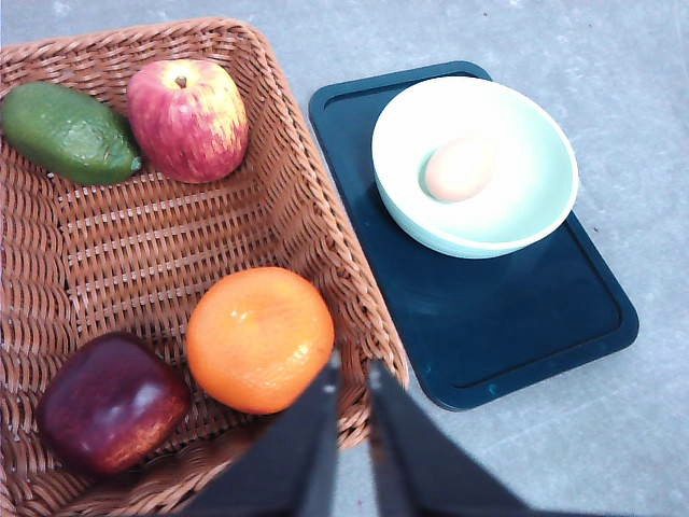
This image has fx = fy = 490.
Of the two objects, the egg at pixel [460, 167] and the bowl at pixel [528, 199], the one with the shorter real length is the egg.
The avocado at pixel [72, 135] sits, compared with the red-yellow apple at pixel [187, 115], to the left in the photo.
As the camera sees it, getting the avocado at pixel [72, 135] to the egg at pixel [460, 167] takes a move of 24 centimeters right, 1 centimeter down and 7 centimeters forward.
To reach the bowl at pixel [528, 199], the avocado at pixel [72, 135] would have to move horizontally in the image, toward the right.
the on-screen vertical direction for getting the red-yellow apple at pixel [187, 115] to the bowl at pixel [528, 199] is down
